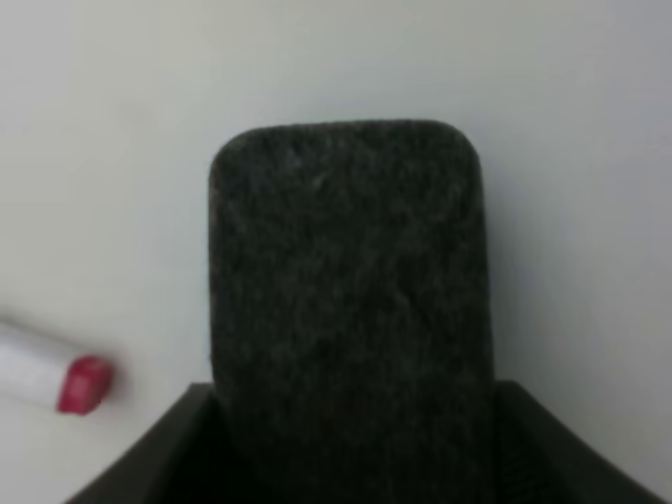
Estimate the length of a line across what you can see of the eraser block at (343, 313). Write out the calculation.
Actual span ~ 4.9 cm
Edges: (210, 317), (489, 310)
Apparent span = sqrt((489 - 210)**2 + (317 - 310)**2) = 279 px
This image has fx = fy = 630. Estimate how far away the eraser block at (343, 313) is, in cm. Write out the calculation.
Distance = focal length * actual span / apparent span = 630 * 4.9 / 279 = 11.1 cm
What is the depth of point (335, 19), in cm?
14.4
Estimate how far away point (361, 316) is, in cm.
10.9
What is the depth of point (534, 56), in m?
0.14
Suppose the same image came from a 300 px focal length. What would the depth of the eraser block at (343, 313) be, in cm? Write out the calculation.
Distance = focal length * actual span / apparent span = 300 * 4.9 / 279 = 5.3 cm
